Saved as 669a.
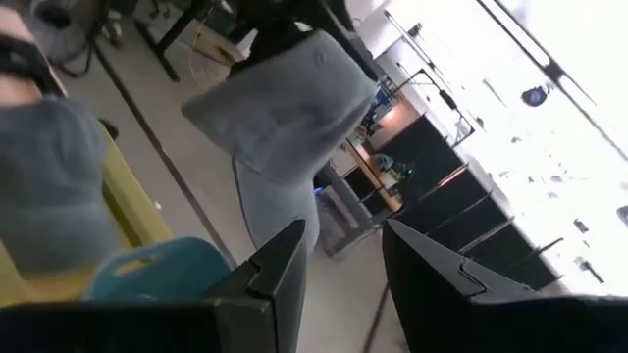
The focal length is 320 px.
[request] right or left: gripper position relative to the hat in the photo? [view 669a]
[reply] right
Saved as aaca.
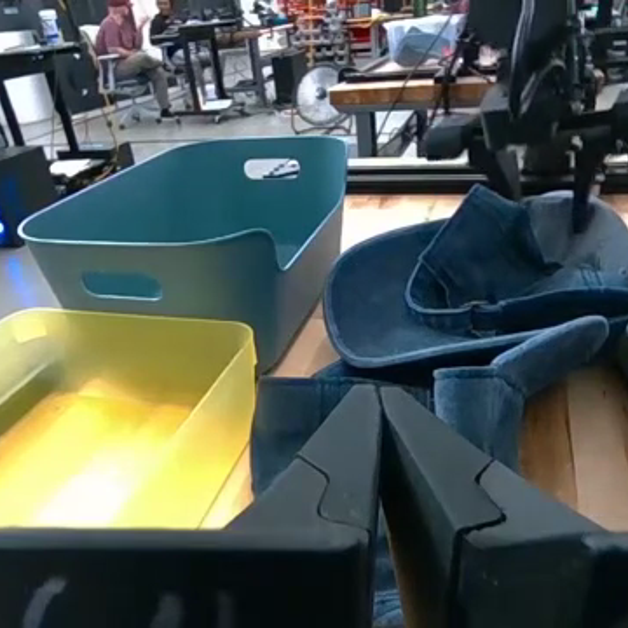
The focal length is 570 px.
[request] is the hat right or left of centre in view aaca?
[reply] right
